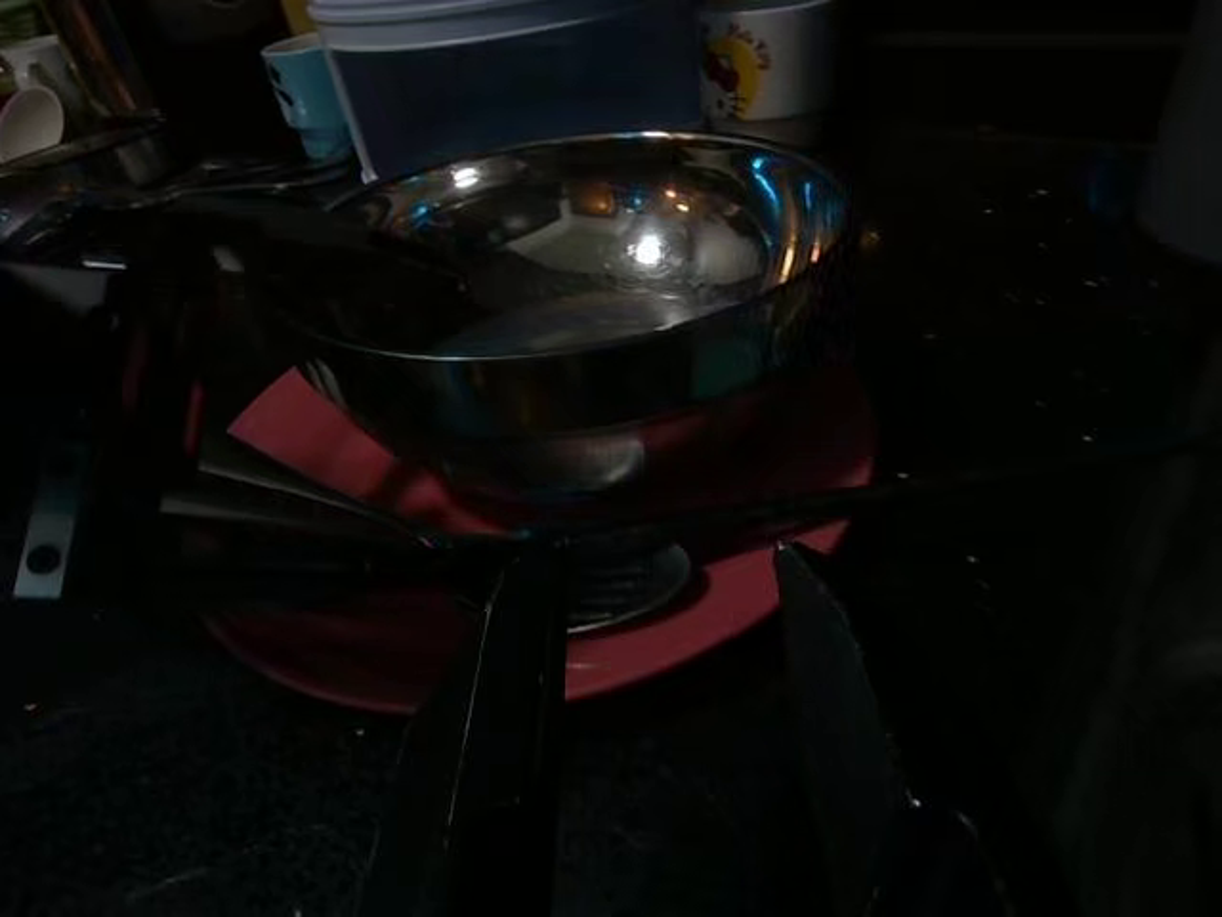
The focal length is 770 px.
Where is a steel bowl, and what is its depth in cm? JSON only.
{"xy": [642, 277], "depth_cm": 27.7}
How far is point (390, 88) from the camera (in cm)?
45.5
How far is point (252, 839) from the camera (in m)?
0.17
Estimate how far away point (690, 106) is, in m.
0.51
